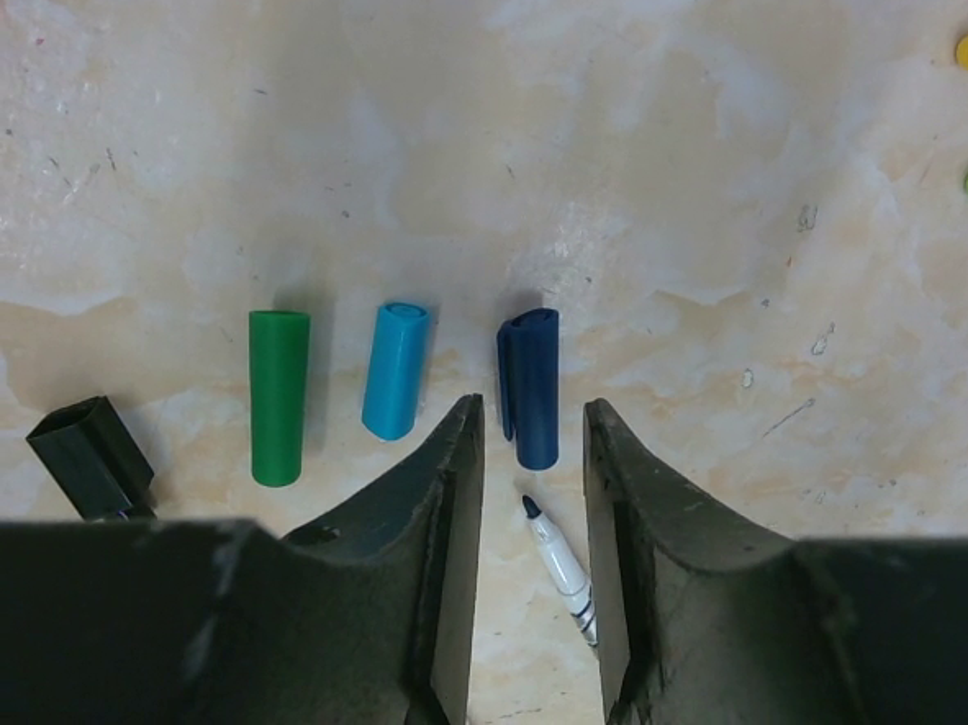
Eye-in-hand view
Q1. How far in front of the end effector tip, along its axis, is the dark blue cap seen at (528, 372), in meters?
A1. 0.010 m

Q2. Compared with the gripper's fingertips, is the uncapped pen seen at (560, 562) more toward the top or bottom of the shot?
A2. Bottom

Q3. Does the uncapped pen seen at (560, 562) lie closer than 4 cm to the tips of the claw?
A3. No

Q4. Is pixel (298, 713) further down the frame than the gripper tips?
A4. Yes

